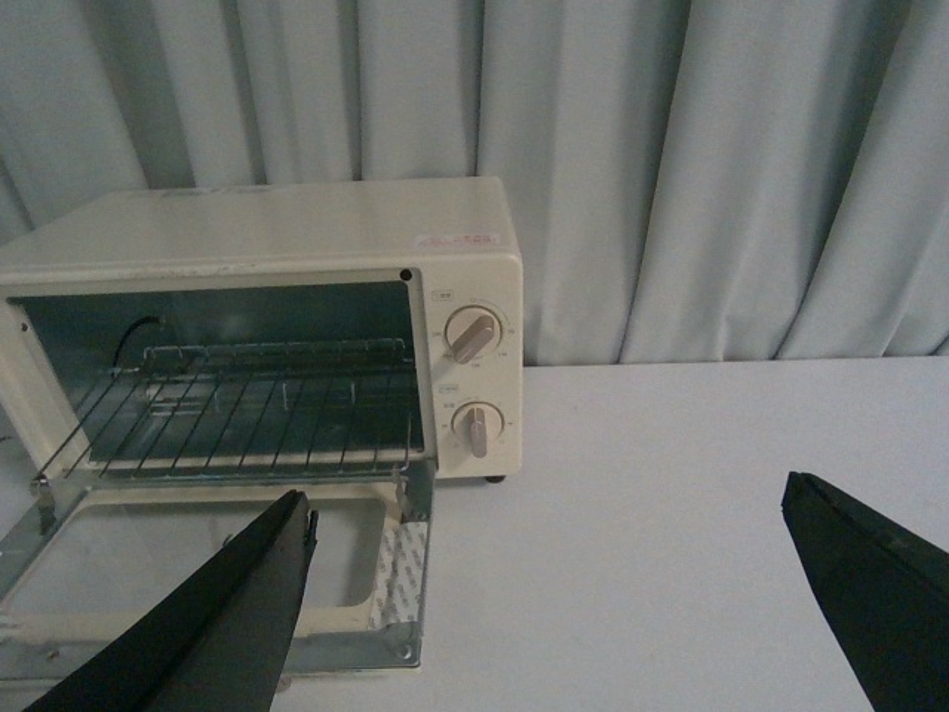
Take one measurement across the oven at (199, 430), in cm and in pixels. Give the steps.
Actual size ≈ 35.1 cm
Endpoints: (18, 435), (519, 422)
Size in pixels = √((519 - 18)² + (435 - 422)²) = 501 px
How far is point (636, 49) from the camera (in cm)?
46.5
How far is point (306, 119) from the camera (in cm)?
48.7
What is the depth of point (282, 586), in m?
0.087
